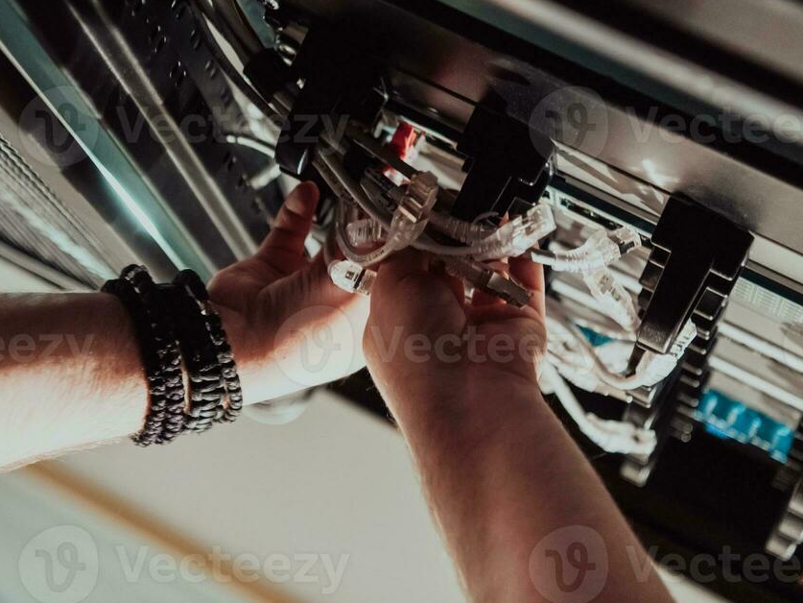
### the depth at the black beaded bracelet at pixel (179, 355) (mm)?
422

